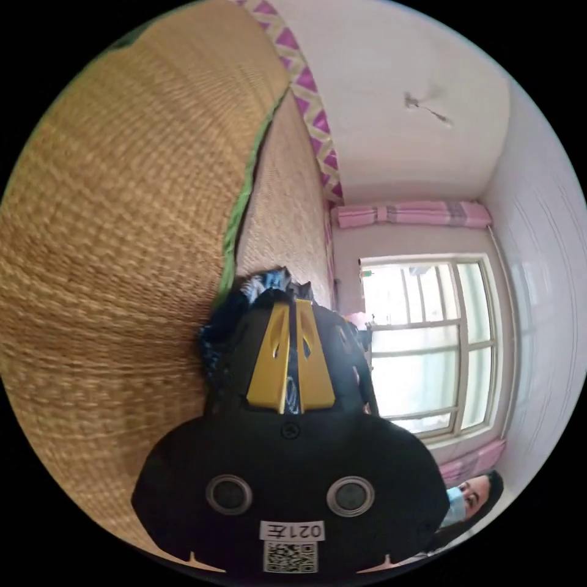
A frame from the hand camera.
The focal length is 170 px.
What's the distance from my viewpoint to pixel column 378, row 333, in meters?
2.20

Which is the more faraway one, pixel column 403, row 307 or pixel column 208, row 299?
pixel column 403, row 307

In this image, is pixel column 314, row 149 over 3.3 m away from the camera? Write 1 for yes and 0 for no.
0

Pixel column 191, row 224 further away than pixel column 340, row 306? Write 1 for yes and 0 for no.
0

